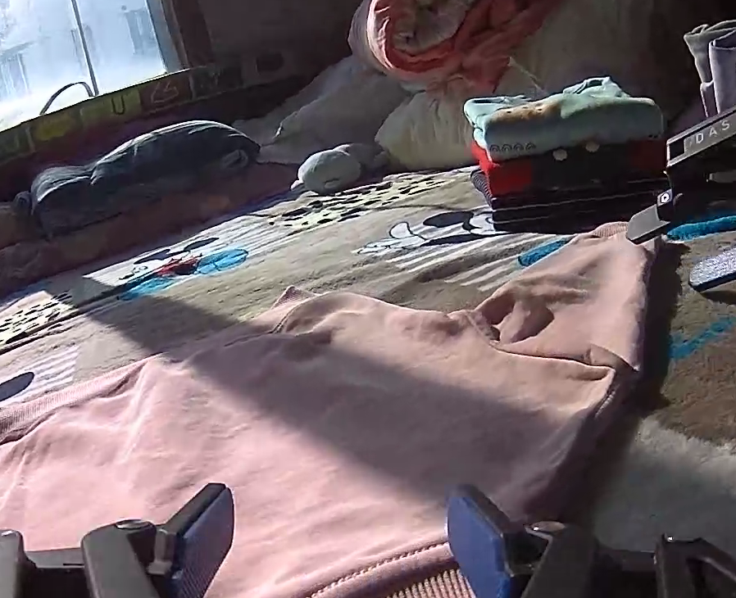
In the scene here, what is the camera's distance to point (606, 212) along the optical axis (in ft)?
1.859

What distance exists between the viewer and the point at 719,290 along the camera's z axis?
0.335 metres

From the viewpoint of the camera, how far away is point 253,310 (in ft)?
1.728

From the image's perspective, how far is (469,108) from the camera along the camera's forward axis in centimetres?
68.3

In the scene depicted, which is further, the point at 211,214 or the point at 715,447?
the point at 211,214

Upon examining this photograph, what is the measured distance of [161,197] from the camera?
133.7cm

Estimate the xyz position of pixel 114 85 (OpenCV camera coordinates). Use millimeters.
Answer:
(-787, -690, 1737)

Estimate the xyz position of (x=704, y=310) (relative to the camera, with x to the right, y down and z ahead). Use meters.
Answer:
(0.195, 0.003, 0.318)

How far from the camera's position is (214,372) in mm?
380

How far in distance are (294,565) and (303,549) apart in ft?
0.039

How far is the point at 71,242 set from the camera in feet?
4.054

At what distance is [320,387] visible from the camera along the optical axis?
33.5 centimetres

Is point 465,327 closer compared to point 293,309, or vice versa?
point 465,327

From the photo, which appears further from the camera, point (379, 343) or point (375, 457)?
point (379, 343)

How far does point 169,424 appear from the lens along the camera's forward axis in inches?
12.39

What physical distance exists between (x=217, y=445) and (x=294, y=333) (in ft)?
0.455

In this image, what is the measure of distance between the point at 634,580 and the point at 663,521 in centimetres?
12.7

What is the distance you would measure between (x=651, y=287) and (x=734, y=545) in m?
0.229

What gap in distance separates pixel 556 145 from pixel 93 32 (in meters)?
1.679

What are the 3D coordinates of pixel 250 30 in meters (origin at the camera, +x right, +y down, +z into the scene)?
(-0.369, -0.875, 1.825)

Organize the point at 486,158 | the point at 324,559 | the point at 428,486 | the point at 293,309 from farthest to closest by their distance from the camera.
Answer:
1. the point at 486,158
2. the point at 293,309
3. the point at 428,486
4. the point at 324,559

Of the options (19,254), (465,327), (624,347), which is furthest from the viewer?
(19,254)

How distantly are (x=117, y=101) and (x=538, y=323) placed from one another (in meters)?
1.666
